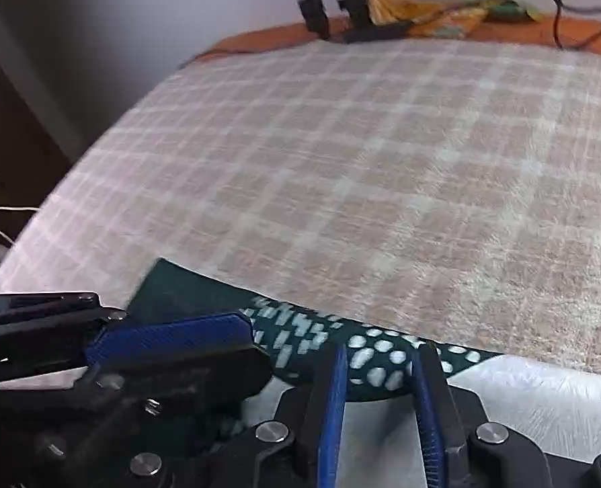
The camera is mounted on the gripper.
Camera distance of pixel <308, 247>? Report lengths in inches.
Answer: 7 in
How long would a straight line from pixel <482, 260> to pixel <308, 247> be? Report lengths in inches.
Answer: 3 in
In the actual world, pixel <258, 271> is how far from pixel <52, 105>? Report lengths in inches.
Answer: 63 in
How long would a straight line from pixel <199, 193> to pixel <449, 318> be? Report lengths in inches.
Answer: 7 in
